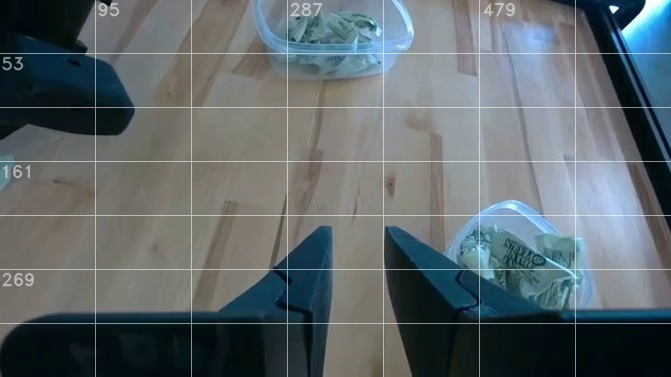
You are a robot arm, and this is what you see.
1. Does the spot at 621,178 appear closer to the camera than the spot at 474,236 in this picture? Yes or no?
No
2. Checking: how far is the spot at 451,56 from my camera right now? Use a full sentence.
Along the camera's viewing axis, the spot at 451,56 is 15.2 in out.
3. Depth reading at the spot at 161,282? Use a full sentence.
Looking through the camera, the spot at 161,282 is about 8.6 in away.
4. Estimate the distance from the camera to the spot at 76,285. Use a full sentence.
From where the picture was taken, the spot at 76,285 is about 8.3 in away.
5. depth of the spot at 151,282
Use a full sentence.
The distance between the lens and the spot at 151,282 is 8.6 in.
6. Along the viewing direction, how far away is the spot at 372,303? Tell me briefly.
The scene depth at the spot at 372,303 is 9.3 in.
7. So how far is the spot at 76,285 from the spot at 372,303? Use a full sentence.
The real-world distance between the spot at 76,285 and the spot at 372,303 is approximately 7.5 in.
